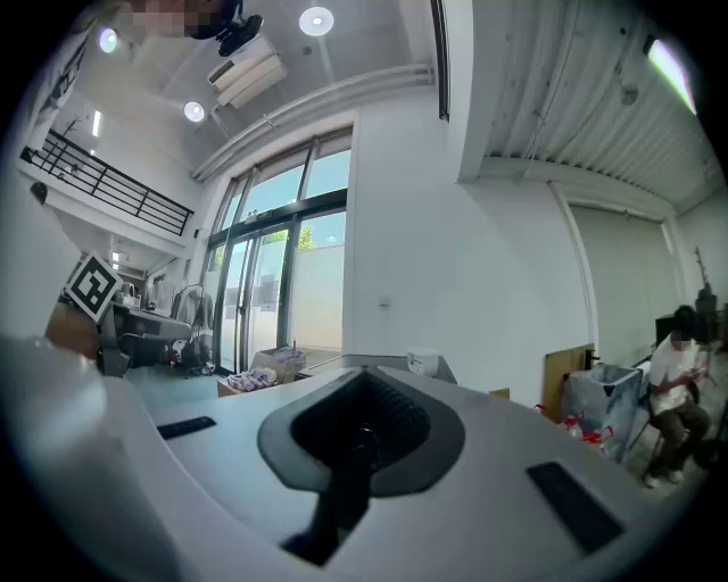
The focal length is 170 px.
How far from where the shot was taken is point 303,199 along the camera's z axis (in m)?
2.409

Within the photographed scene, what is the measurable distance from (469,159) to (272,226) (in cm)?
280.2

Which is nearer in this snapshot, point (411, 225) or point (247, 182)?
point (411, 225)

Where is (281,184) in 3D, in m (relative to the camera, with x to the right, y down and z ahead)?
(-1.660, -1.972, 2.814)

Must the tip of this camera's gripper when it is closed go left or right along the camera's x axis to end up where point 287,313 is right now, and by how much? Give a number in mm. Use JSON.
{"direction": "left", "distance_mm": 1035}

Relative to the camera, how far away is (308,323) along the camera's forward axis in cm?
199.6

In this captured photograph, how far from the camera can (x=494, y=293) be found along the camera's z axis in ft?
3.842

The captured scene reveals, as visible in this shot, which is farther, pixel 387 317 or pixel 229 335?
pixel 229 335

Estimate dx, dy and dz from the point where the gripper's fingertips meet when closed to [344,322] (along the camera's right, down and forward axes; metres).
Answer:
(-0.205, 0.258, 1.390)

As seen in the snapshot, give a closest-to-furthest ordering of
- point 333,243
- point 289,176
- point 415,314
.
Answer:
point 415,314 → point 333,243 → point 289,176

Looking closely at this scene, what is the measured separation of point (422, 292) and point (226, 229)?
406.1cm

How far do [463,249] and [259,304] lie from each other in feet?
8.717

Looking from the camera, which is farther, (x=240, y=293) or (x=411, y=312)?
(x=240, y=293)

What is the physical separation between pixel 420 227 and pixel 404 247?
231 millimetres

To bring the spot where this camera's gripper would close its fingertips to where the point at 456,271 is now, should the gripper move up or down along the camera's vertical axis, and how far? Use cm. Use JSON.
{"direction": "up", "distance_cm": 18.3}

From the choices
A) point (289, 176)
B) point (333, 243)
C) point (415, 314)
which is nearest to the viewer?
point (415, 314)

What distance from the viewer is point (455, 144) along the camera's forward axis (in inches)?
47.23

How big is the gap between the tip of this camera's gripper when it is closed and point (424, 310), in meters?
1.299

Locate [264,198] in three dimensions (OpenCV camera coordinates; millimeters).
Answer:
(-2063, -1774, 2903)

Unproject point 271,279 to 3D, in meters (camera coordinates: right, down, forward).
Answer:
(-1.409, -0.119, 2.313)

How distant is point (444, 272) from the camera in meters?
1.322

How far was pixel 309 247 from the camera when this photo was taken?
222.4 centimetres

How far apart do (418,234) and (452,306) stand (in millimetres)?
674

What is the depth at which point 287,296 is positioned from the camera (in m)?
2.123

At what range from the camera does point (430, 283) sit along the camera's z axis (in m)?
1.340

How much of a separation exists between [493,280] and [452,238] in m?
0.483

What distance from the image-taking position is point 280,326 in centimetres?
206.1
